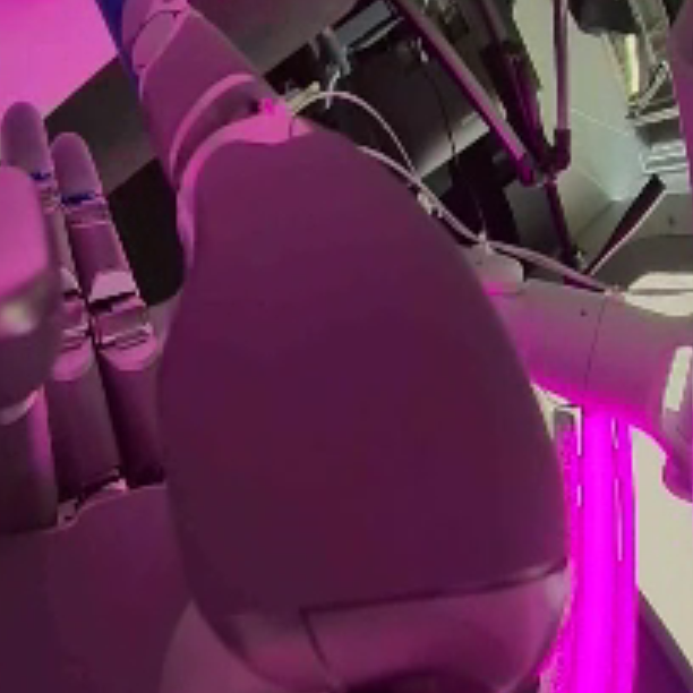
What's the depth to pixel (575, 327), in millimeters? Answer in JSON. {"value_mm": 443}
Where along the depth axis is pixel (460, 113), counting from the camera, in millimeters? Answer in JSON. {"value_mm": 1409}
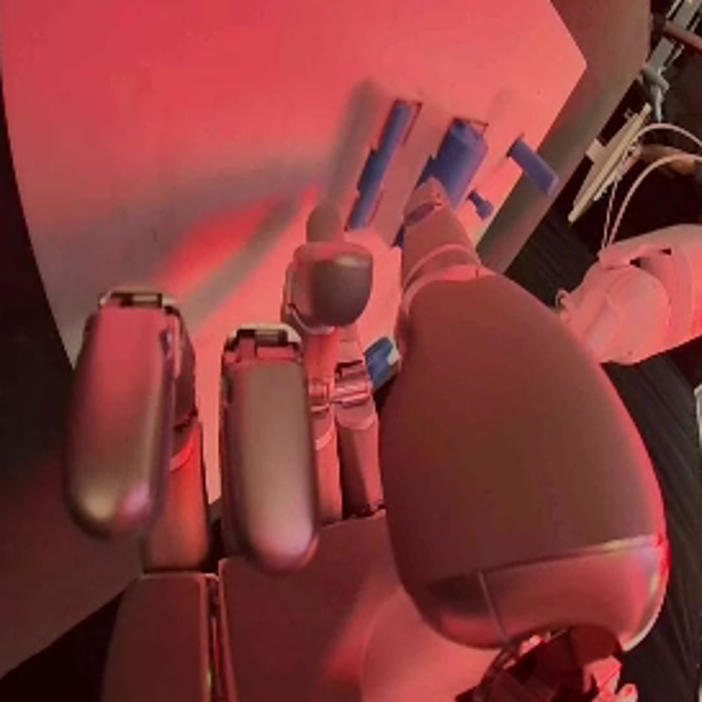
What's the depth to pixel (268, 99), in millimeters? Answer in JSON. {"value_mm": 89}
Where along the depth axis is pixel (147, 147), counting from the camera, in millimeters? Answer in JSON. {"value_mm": 75}
